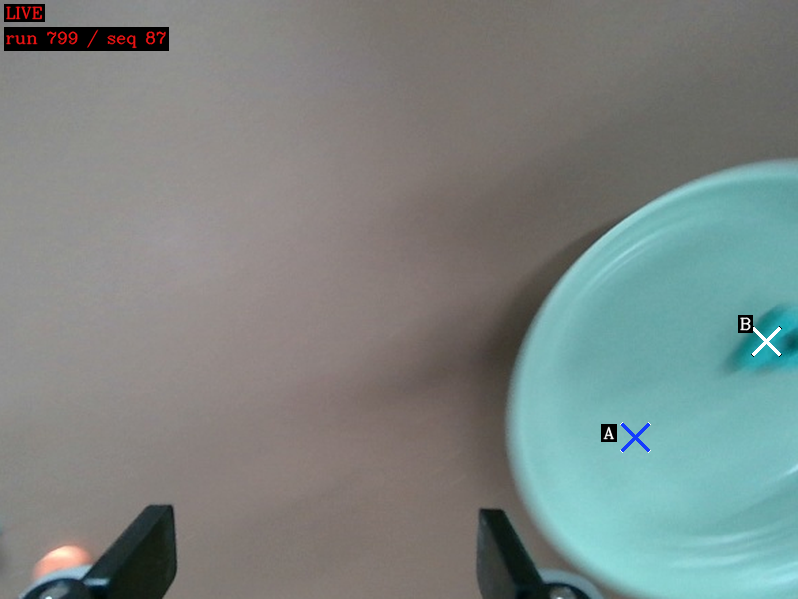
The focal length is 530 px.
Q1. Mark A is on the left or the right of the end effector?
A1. Right

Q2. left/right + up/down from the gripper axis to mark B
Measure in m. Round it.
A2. Right by 0.19 m, up by 0.05 m

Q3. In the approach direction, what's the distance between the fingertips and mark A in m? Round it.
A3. 0.09 m

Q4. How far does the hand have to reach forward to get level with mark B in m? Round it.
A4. 0.07 m

